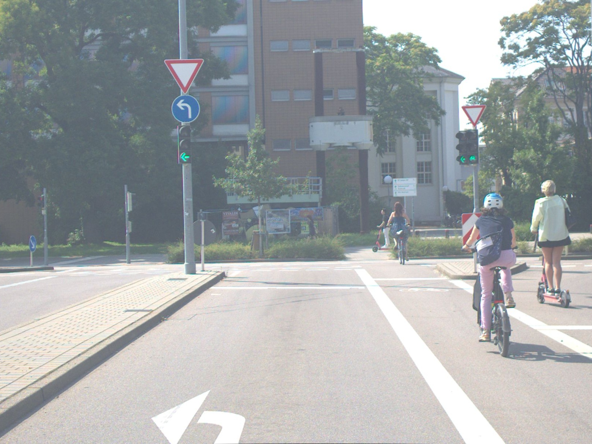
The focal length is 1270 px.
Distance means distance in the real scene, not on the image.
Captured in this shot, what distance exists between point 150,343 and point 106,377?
2749 mm

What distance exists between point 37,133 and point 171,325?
1946 inches

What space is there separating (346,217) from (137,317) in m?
49.8

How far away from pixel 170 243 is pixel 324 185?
14.9 metres

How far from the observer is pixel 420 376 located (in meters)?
11.4

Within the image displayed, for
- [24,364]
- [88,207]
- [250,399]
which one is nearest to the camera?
[250,399]

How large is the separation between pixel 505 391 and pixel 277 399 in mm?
1897

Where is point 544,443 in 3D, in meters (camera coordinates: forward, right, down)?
(8.32, 1.64, 1.45)

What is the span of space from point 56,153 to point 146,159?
4.69 metres

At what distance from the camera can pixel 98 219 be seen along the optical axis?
7043 centimetres

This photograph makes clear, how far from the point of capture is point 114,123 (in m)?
66.5

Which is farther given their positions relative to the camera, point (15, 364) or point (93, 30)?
point (93, 30)

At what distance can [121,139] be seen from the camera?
6609 centimetres

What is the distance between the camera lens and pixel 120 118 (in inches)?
2624

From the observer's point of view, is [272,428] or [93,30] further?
[93,30]

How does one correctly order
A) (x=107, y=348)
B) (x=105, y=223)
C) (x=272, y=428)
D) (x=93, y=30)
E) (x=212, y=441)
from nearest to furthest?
(x=212, y=441) < (x=272, y=428) < (x=107, y=348) < (x=105, y=223) < (x=93, y=30)

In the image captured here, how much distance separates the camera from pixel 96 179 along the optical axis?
231ft

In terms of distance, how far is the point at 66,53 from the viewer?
6432cm

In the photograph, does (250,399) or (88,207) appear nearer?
(250,399)

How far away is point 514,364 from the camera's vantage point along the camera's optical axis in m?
12.4

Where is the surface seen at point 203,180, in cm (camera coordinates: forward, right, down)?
(6792, -493, -221)

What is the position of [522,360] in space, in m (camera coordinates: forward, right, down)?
(12.42, 2.23, 1.35)

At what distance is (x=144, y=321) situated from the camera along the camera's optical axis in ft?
50.7
